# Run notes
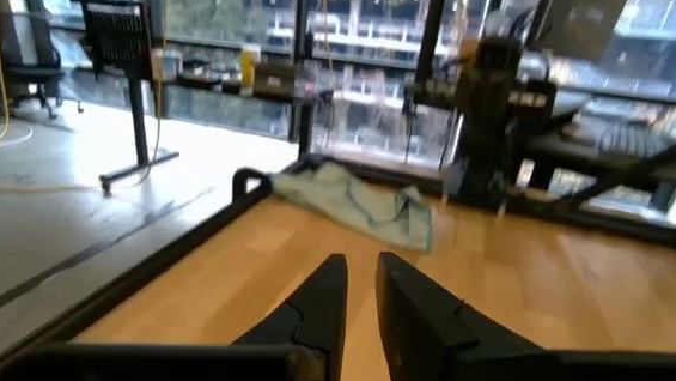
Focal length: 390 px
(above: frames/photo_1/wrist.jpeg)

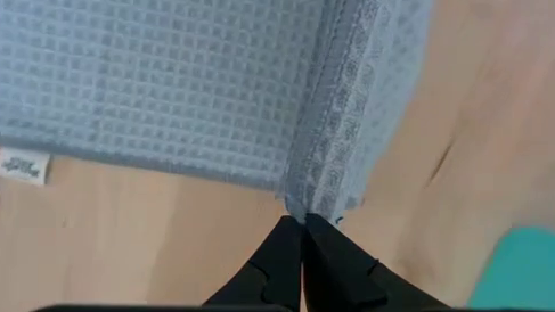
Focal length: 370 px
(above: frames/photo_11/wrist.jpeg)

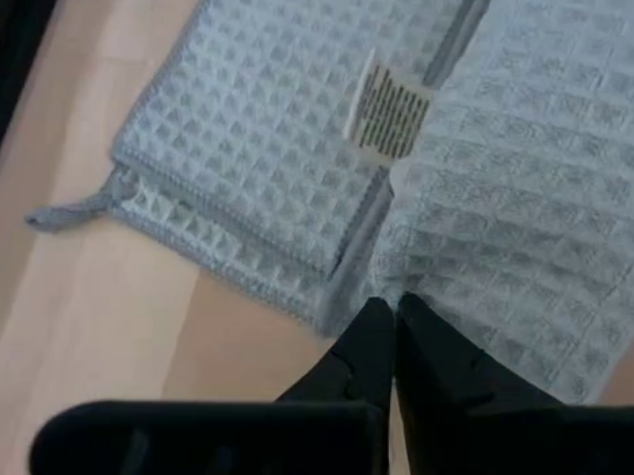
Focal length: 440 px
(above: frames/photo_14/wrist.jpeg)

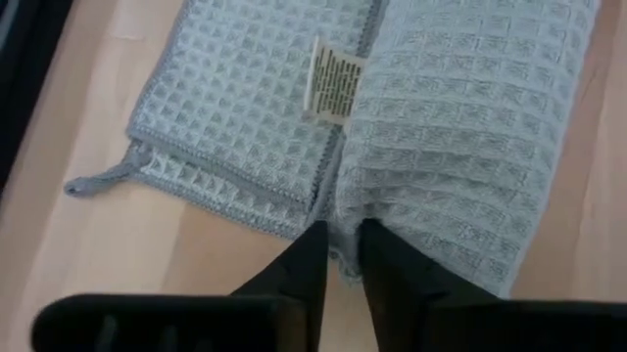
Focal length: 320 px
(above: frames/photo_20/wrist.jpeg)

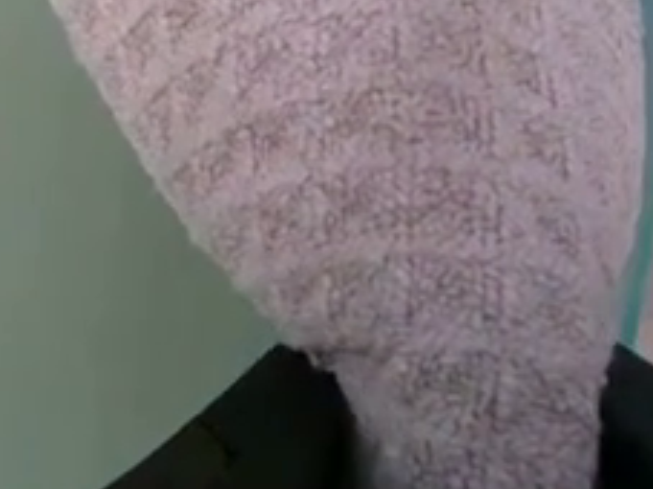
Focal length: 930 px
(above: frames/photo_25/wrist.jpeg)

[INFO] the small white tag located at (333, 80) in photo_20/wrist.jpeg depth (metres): 0.11
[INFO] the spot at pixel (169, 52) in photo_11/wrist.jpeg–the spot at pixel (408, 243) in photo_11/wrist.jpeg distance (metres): 0.18
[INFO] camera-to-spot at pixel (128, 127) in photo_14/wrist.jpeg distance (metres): 0.15
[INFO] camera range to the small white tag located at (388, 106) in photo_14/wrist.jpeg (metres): 0.12
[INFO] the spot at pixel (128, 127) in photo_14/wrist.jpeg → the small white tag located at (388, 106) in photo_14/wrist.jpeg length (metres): 0.08
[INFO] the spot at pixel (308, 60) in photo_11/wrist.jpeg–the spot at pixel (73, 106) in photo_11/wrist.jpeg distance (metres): 0.12
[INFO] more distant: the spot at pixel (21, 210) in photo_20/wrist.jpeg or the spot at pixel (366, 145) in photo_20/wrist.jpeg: spot at pixel (21, 210) in photo_20/wrist.jpeg
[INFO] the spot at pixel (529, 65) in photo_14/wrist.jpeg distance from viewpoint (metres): 0.11
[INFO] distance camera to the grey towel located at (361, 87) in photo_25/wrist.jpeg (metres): 0.08
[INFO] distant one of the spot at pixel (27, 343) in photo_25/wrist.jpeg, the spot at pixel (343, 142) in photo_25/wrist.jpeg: spot at pixel (27, 343) in photo_25/wrist.jpeg
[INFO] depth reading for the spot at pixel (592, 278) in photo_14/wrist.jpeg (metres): 0.10
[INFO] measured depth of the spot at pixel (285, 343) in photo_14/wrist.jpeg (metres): 0.12
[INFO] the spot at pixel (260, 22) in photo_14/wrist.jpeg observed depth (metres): 0.14
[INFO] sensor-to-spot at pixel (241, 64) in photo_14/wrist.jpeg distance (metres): 0.14
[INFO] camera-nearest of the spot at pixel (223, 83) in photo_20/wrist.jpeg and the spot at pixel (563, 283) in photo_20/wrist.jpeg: spot at pixel (563, 283) in photo_20/wrist.jpeg
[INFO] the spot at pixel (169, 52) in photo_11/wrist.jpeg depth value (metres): 0.19
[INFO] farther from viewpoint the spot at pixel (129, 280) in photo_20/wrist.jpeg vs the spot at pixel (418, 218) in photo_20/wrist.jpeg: spot at pixel (129, 280) in photo_20/wrist.jpeg
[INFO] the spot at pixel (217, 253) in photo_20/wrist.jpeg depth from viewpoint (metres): 0.12
